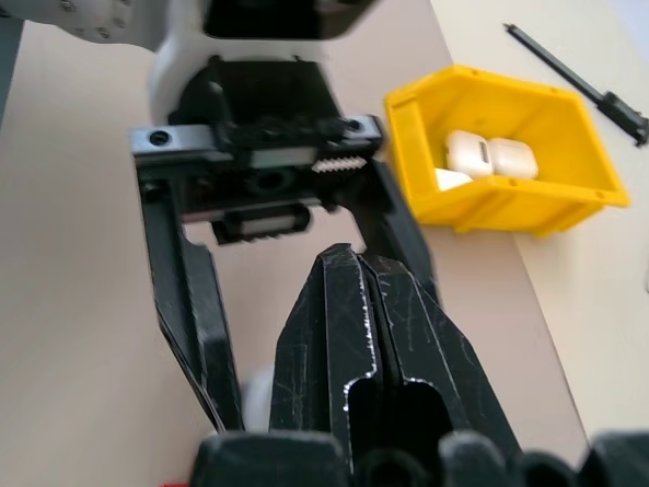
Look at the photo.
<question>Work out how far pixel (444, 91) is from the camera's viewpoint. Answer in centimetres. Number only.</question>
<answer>34.7</answer>
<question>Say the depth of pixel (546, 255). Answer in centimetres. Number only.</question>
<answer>38.6</answer>
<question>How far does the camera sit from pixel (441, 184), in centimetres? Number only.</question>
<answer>33.7</answer>
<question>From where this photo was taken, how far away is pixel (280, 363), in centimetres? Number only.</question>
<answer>6.3</answer>
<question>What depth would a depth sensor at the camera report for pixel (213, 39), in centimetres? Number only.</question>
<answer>11.5</answer>
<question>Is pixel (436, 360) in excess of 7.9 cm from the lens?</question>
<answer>no</answer>
